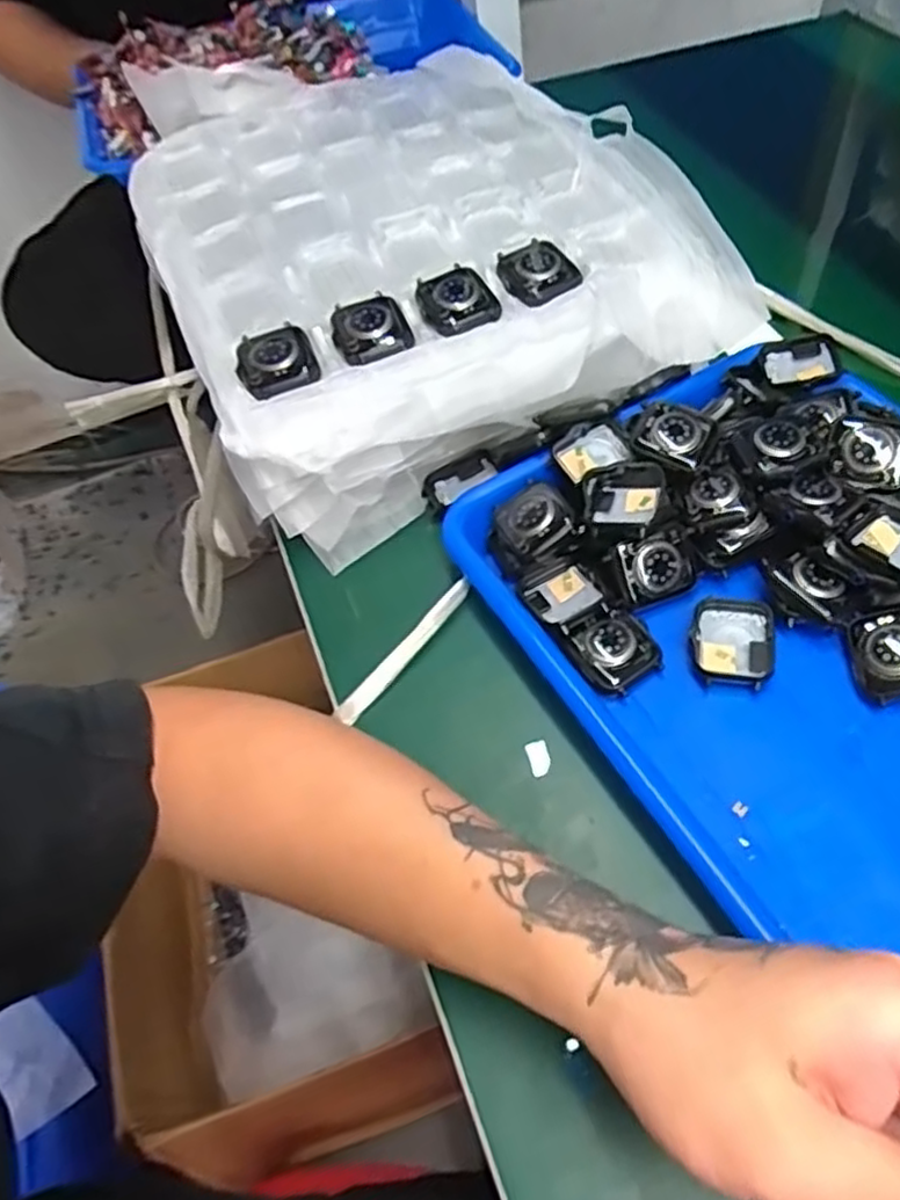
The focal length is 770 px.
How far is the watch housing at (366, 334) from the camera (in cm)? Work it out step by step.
Opposite edges: (333, 343), (405, 318)
Physical span ≈ 4.1 cm
Span in pixels = √((405 − 333)² + (343 − 318)²) = 76 px
Distance from the camera = focal length × physical span / span in pixels = 770 × 4.1 / 76 = 41.5 cm
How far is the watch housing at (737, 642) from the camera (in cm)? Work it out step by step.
Opposite edges: (732, 600), (732, 683)
Physical span ≈ 3.9 cm
Span in pixels = 683 − 600 = 83 px
Distance from the camera = focal length × physical span / span in pixels = 770 × 3.9 / 83 = 36.2 cm
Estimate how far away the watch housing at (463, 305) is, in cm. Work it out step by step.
Opposite edges: (424, 321), (493, 293)
Physical span ≈ 4.1 cm
Span in pixels = √((493 − 424)² + (321 − 293)²) = 74 px
Distance from the camera = focal length × physical span / span in pixels = 770 × 4.1 / 74 = 42.7 cm
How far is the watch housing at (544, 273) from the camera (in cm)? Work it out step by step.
Opposite edges: (506, 290), (567, 257)
Physical span ≈ 3.9 cm
Span in pixels = √((567 − 506)² + (290 − 257)²) = 69 px
Distance from the camera = focal length × physical span / span in pixels = 770 × 3.9 / 69 = 43.5 cm
